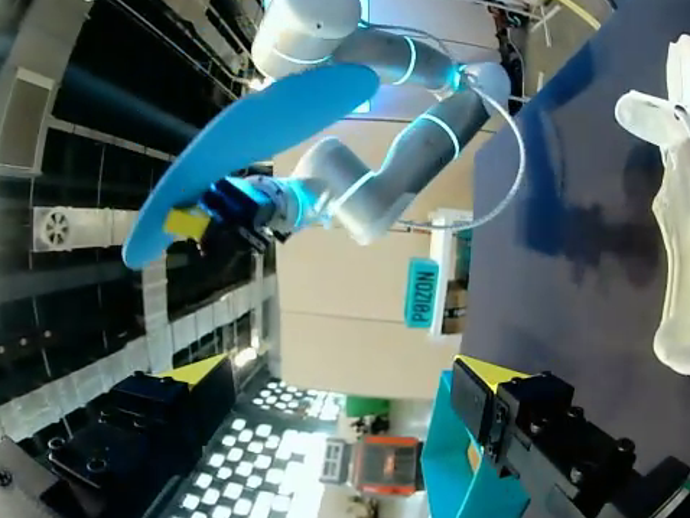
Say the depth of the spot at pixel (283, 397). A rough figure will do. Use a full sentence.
The spot at pixel (283, 397) appears at a camera distance of 7.93 metres.
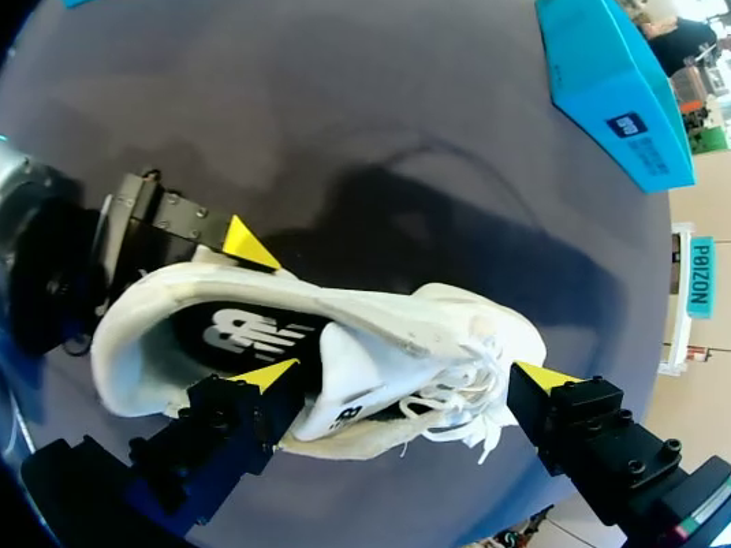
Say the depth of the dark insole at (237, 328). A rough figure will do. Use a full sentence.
The dark insole at (237, 328) appears at a camera distance of 0.14 metres.
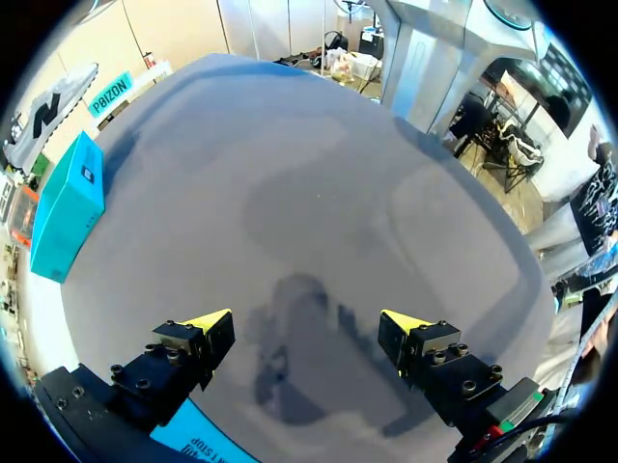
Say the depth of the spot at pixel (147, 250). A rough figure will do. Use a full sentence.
The spot at pixel (147, 250) appears at a camera distance of 0.26 metres.
